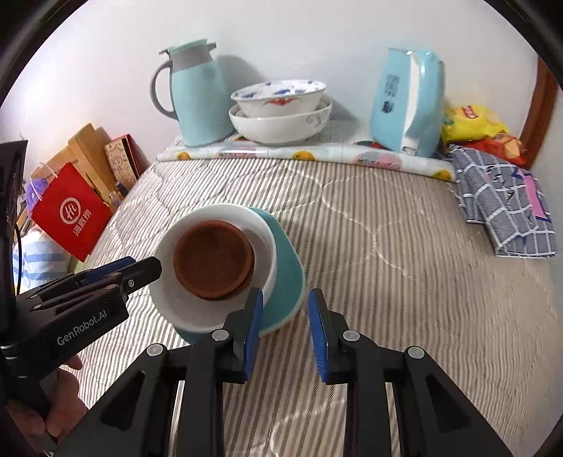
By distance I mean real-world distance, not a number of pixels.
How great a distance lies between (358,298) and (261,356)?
0.115 metres

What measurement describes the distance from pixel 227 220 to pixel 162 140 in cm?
60.4

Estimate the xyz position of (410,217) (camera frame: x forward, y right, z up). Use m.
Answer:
(0.266, 0.174, 0.030)

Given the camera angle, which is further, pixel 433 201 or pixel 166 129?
pixel 166 129

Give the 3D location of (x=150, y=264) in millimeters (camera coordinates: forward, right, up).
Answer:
(140, -102, -19)

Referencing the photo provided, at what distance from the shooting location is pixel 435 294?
0.661 feet

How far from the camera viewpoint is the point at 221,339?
7.5cm

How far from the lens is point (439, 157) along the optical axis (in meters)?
0.320

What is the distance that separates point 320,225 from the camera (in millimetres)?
271

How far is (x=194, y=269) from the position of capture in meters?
0.183

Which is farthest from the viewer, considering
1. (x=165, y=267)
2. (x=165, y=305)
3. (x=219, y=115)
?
(x=219, y=115)

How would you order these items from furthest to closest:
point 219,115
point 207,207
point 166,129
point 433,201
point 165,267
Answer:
point 166,129, point 219,115, point 433,201, point 207,207, point 165,267

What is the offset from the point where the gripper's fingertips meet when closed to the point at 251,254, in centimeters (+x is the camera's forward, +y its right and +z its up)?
(5.7, -3.1, 2.4)

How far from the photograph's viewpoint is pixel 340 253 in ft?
0.807

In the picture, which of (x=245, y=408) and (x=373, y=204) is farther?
(x=373, y=204)

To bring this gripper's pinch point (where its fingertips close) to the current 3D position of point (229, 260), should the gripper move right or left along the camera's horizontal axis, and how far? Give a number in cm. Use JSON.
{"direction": "left", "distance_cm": 5.2}

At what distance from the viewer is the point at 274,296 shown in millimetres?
180

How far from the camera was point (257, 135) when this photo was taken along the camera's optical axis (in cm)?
33.3

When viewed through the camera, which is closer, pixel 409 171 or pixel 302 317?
pixel 302 317

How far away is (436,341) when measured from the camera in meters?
0.171

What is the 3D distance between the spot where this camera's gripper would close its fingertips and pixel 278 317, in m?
0.052

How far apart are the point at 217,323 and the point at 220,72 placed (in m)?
0.467

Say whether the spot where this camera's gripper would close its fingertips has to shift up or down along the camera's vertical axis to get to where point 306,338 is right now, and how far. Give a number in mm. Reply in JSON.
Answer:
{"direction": "down", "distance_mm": 60}

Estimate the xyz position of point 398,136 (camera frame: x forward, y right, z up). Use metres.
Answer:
(0.307, 0.194, 0.179)

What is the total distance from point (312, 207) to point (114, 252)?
1.100 feet

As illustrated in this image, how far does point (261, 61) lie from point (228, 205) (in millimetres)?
401

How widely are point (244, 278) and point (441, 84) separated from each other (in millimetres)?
416
